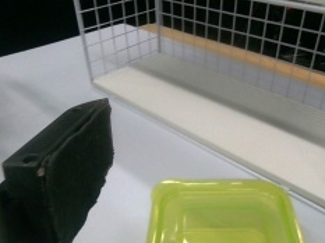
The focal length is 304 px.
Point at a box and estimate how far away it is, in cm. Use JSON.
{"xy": [226, 225], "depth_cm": 26.3}
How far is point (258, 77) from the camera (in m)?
0.511
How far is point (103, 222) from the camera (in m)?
0.279
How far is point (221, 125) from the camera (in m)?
0.389
